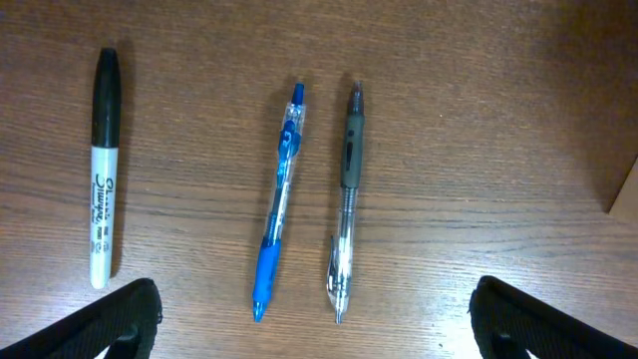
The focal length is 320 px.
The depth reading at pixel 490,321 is 8.5 cm.
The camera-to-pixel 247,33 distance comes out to 17.2 cm.
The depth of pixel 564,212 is 19.9 cm.
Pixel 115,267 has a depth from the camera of 19.7 cm.
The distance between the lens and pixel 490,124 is 18.6 cm.
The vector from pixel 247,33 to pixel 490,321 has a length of 16.7 cm.
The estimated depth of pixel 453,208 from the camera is 19.6 cm.
